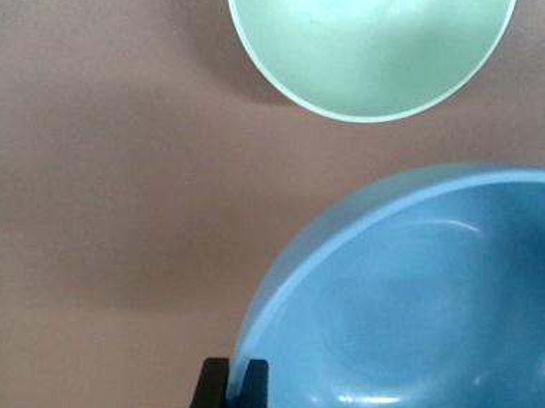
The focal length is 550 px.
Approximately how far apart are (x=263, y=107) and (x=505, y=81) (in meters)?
0.143

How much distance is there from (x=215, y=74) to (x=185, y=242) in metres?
0.104

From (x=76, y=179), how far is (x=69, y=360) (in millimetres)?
126

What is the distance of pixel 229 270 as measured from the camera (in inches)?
13.79

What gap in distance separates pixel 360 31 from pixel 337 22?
0.014 meters

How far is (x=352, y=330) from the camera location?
0.190m

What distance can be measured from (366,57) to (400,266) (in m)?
0.151

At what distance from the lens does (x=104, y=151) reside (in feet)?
1.044

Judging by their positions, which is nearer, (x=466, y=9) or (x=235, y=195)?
(x=466, y=9)

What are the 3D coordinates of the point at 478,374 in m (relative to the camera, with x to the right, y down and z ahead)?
(0.072, 0.060, 0.193)

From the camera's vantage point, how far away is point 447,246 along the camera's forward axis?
0.592 ft

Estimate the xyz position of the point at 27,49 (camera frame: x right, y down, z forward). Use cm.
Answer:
(-13.2, -8.4, 29.5)

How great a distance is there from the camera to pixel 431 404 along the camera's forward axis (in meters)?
0.195

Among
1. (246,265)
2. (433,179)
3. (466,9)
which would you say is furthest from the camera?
(246,265)

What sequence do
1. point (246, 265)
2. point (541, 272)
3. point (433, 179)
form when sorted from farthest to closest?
point (246, 265)
point (541, 272)
point (433, 179)

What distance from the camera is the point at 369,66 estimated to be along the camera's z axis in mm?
294

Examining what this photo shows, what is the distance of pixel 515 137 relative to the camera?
33.6 cm

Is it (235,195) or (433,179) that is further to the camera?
(235,195)

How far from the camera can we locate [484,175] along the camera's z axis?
0.124 m

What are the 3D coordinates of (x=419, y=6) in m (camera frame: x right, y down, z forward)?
(0.078, -0.105, 0.292)

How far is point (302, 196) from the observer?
0.338m

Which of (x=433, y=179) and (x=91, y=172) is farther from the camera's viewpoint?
(x=91, y=172)

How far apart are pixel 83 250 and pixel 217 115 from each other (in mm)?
118
